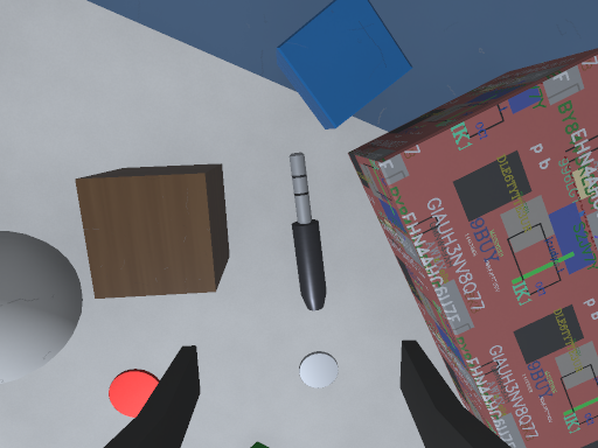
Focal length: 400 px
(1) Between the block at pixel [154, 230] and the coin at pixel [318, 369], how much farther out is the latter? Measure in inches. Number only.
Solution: 2.3
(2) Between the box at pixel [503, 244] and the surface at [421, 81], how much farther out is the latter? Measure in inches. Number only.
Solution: 1.6
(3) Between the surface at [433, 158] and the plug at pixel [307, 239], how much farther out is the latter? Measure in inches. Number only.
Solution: 1.9
